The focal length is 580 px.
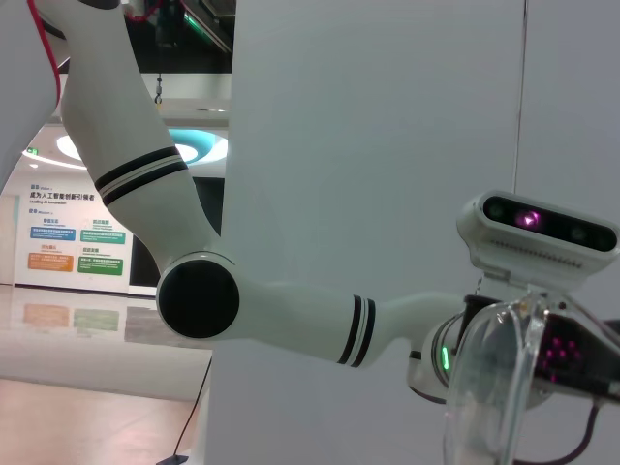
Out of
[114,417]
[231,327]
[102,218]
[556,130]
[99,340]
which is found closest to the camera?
[231,327]

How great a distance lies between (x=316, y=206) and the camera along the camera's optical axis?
2.600 feet

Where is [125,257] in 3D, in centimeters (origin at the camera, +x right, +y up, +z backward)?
(-206.0, -24.8, -635.2)

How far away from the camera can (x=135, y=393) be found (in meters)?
3.526

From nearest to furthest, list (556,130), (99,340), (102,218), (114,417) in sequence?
(556,130) < (114,417) < (99,340) < (102,218)

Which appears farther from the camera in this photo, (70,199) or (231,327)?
(70,199)

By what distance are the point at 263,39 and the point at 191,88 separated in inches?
185.13

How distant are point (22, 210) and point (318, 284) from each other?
22.784 ft

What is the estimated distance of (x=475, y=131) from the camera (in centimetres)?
74.2

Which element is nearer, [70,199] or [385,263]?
[385,263]

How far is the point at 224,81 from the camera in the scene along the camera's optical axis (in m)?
5.198

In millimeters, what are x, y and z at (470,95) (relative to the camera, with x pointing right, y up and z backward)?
(194, 176, -746)

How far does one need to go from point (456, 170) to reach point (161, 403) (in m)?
3.043

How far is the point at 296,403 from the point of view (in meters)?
0.781

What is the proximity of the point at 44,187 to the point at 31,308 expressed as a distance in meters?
1.597

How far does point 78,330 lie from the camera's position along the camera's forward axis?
5.077 meters

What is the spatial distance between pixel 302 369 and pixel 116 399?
302.0 centimetres

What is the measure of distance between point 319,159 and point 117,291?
19.600 ft

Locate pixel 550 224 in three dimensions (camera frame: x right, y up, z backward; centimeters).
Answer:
(14.1, 0.6, -35.7)

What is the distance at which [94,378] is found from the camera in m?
3.823

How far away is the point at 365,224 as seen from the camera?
0.773 metres

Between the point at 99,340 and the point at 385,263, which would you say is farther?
the point at 99,340

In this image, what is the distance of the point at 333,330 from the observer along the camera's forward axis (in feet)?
1.560
